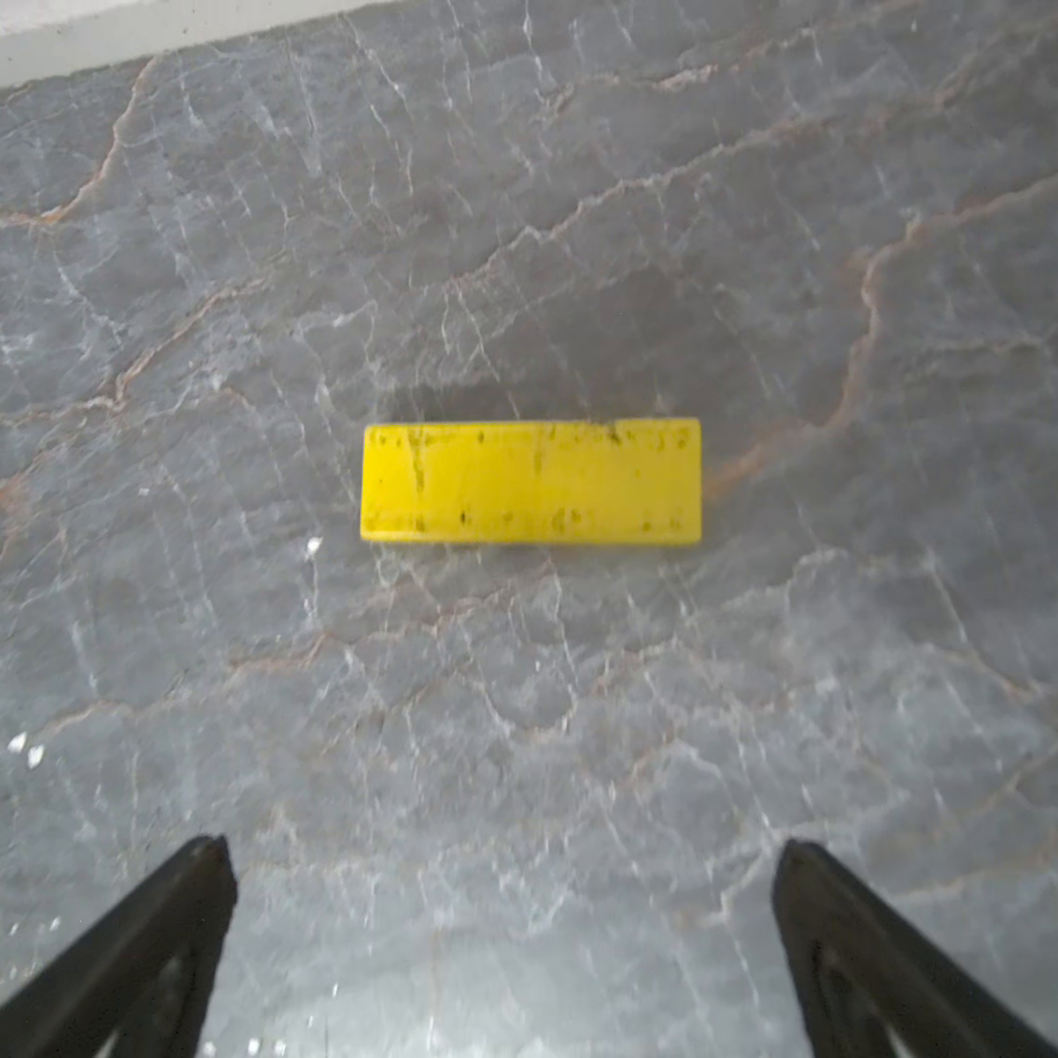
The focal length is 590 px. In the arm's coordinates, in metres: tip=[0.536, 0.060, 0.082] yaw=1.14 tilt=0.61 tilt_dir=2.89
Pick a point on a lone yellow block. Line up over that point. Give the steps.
Lone yellow block: at (532, 482)
Where the gripper would land: (546, 763)
Gap right in the image ≈ -0.003 m
Gap up in the image ≈ 0.070 m
Image right, in the arm's axes = (cos(yaw), sin(yaw)) = (cos(1.14), sin(1.14)) = (0.418, 0.909)
Image up, in the arm's axes = (-sin(yaw), cos(yaw)) = (-0.909, 0.418)
Move = gap right × image right + gap up × image up = -0.003 × (0.418, 0.909) + 0.070 × (-0.909, 0.418) = (-0.065, 0.027) m
Goal = tip + move = (0.536, 0.060) + (-0.065, 0.027) = (0.471, 0.087) m
Length of the move = √((-0.065)² + 0.027²) = 0.070 m
Lined up already (within 0.02 m)? 0.070 ≥ 0.02, so no
